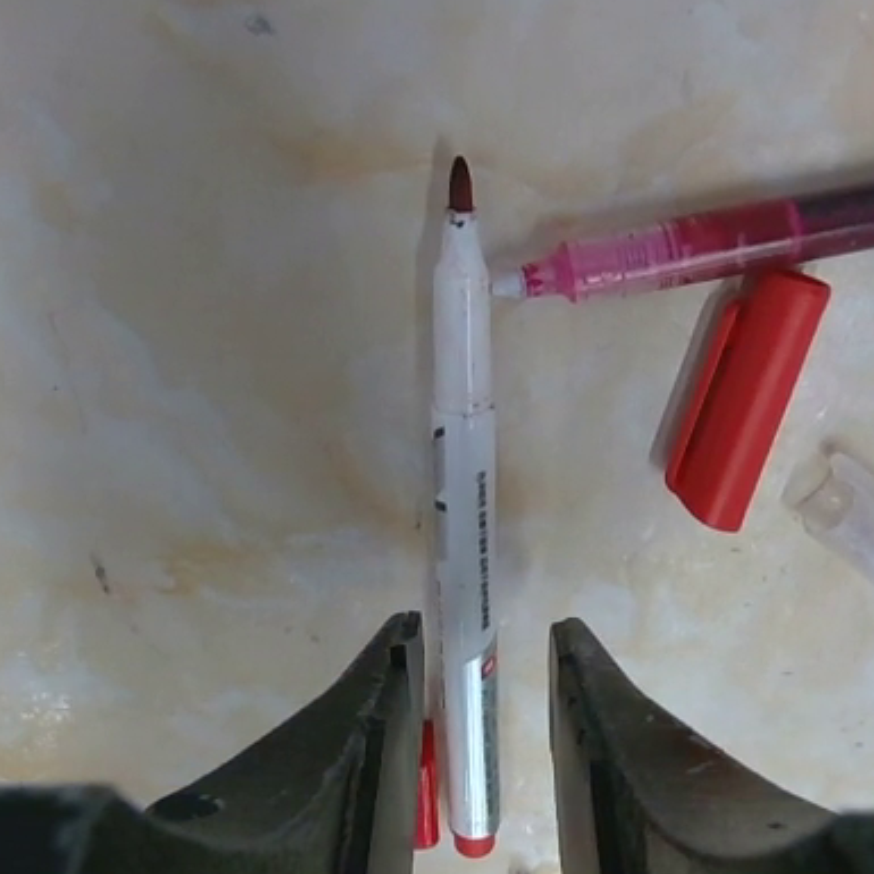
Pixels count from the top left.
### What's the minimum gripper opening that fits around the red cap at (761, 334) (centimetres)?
about 1.4 centimetres

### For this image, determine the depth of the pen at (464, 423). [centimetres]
about 13.7 centimetres

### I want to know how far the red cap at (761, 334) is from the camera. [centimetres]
about 13.2 centimetres

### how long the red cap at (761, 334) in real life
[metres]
about 0.040 metres

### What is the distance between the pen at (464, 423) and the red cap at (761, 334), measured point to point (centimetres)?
about 4.7 centimetres

